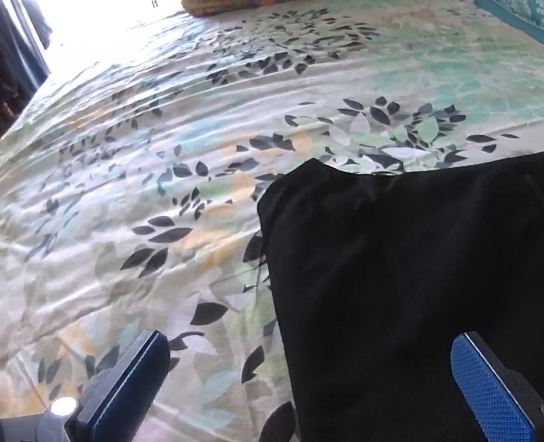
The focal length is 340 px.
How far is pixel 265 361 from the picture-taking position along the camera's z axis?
234 millimetres

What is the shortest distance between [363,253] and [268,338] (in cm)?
9.4

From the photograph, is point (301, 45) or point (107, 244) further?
point (301, 45)

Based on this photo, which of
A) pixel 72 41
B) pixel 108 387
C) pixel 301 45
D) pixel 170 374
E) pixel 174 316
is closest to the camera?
pixel 108 387

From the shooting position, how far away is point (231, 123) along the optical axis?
47.0 cm

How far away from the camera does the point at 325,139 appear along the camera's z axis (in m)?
0.406

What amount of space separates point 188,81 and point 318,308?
54.7cm

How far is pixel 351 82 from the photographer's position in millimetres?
498

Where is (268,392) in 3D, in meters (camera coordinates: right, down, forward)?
(-0.005, 0.120, 0.218)

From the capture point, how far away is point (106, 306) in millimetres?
294

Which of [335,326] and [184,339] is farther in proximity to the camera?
[184,339]

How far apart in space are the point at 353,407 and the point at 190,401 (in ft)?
0.395

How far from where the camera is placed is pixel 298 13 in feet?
2.716

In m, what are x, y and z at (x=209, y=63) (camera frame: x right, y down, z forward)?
(-0.139, -0.332, 0.659)

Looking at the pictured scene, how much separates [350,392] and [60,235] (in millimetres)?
407

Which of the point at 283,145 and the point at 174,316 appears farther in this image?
the point at 283,145

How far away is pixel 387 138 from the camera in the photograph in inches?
15.23

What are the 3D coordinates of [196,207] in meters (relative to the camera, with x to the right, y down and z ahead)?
(-0.082, -0.015, 0.362)

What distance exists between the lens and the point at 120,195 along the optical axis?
1.357 ft

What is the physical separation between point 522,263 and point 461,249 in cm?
4.8

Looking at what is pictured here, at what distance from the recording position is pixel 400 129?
0.394 metres

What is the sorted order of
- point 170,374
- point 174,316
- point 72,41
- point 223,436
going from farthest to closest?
point 72,41 → point 174,316 → point 170,374 → point 223,436

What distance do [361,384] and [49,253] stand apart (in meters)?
0.406
